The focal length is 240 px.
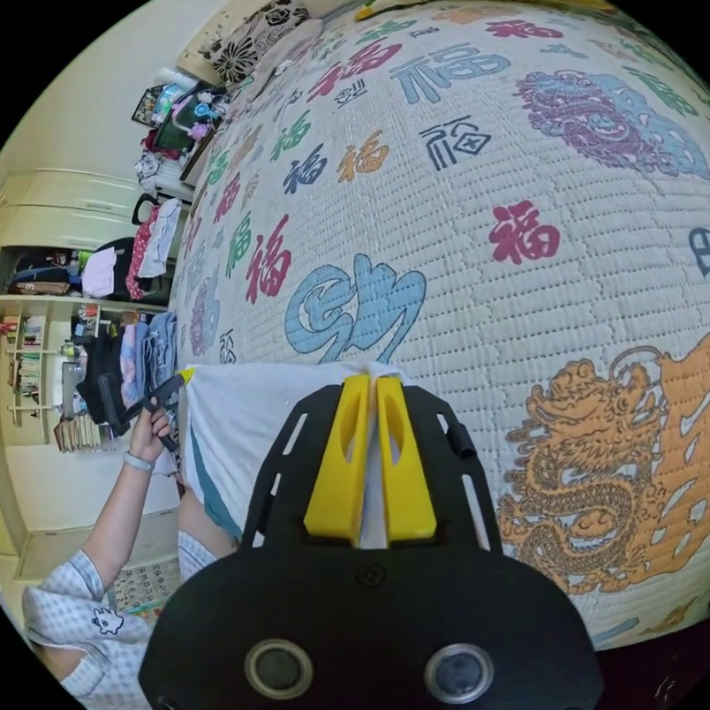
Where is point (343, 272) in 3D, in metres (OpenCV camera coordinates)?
(-0.010, -0.068, 0.198)

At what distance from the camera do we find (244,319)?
0.994 feet

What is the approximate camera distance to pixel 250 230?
32.8 cm

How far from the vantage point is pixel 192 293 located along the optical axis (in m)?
0.499

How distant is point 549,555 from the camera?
0.082m

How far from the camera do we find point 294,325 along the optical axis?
0.233 m

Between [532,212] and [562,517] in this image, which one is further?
[532,212]

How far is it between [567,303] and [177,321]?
75.7 centimetres

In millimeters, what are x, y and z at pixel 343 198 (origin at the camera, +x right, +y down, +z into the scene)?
(-12, -147, 208)

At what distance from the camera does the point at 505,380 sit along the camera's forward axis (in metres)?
0.118

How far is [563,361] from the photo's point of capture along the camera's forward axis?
0.098 m

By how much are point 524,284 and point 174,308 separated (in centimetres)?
83.6

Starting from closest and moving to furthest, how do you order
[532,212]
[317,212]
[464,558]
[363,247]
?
[464,558] → [532,212] → [363,247] → [317,212]

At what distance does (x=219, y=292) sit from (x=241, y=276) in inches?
3.33

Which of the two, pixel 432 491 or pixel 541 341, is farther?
pixel 541 341

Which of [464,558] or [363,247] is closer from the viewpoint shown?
[464,558]

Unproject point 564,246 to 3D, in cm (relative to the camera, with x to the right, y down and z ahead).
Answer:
(11.4, -6.5, 10.0)

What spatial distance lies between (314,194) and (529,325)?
9.46 inches

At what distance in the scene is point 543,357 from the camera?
10.6 cm

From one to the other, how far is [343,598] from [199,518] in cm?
58.9

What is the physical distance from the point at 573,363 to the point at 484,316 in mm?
56

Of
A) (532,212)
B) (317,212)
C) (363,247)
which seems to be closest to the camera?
(532,212)

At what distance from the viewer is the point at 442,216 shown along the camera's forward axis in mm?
148
